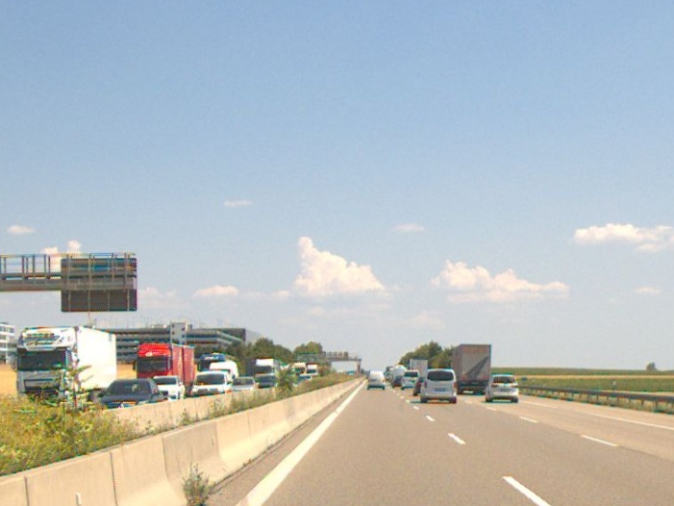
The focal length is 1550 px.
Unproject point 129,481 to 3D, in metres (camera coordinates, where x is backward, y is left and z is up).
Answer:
(-14.48, 1.93, -2.03)

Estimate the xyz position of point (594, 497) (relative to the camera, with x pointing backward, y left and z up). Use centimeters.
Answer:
(-1942, -327, -295)

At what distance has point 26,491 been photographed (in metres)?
10.3

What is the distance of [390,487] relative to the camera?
21.1 m

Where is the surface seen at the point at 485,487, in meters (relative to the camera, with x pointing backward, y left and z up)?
(-21.21, -2.04, -3.08)

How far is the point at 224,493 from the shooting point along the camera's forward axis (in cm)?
1971

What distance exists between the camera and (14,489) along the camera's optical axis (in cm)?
990

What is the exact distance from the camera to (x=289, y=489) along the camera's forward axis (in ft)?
67.9

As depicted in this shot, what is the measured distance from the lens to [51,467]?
1153cm

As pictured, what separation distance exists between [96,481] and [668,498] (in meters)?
9.17

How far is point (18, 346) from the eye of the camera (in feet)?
245

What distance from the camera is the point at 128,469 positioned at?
571 inches

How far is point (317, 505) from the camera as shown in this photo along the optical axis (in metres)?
18.2
